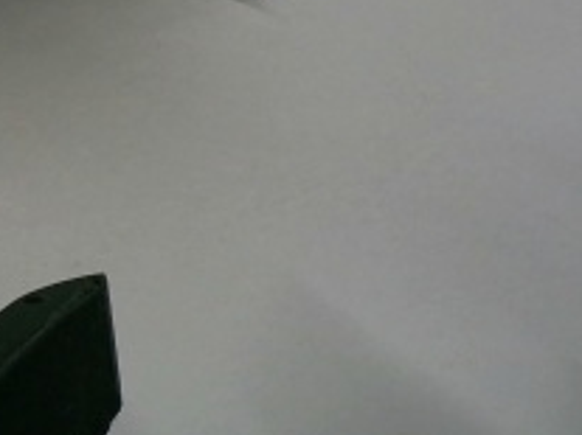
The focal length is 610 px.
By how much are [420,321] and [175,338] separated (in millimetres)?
57

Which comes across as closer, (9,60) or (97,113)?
(97,113)

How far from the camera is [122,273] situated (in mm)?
162

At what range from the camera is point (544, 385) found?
4.54 inches

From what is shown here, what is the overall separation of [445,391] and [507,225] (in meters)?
0.044

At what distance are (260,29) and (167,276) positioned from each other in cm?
10.3

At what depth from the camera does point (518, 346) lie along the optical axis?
0.399ft

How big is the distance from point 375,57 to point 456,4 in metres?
0.035

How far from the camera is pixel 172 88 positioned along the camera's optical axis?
0.683 feet

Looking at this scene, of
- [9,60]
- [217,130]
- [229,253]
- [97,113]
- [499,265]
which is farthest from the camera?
[9,60]

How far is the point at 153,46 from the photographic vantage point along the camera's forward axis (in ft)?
0.745

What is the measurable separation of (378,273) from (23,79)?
161 mm

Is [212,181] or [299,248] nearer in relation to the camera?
[299,248]

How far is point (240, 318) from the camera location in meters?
0.144

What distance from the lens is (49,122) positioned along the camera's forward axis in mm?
213

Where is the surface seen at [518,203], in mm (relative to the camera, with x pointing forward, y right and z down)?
(144, 55, -3)

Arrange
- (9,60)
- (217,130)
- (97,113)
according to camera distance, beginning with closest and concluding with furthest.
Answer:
(217,130), (97,113), (9,60)

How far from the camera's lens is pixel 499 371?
0.119 metres

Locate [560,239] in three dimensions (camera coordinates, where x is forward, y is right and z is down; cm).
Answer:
(13.5, 6.2, 0.5)

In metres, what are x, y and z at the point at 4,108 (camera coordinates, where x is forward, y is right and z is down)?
(0.224, -0.099, -0.038)

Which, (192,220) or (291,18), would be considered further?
(291,18)

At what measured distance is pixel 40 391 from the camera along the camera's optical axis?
0.072m
